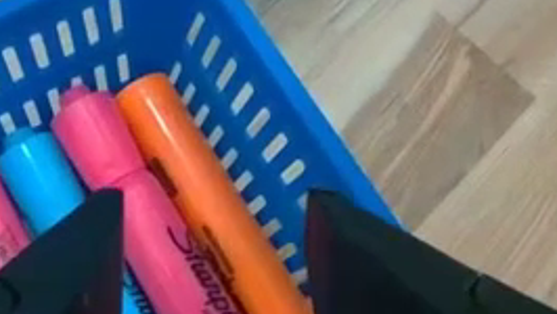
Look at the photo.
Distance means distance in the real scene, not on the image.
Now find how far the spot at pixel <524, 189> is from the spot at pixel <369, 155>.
It comes to 4.7 centimetres.
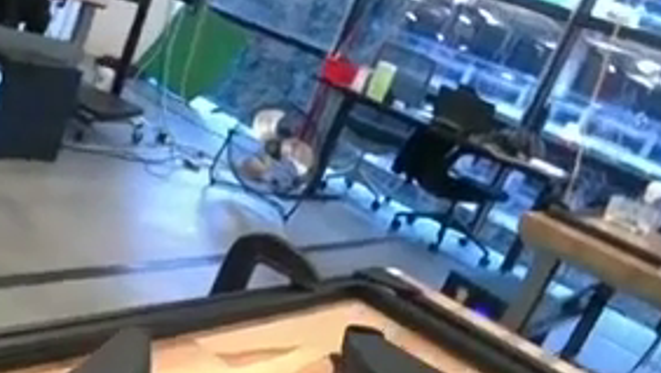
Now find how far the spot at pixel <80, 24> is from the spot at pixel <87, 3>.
It comes to 12.8 centimetres.
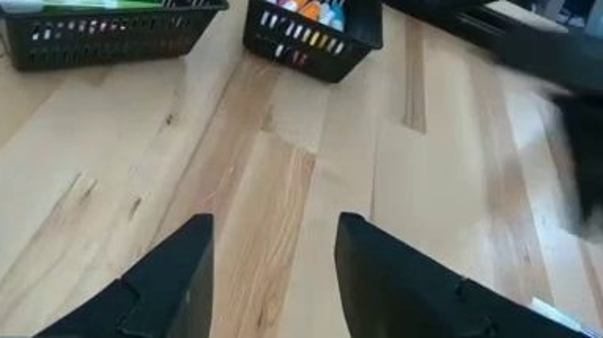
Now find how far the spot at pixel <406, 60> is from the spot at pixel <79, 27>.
It comes to 32.3 centimetres.
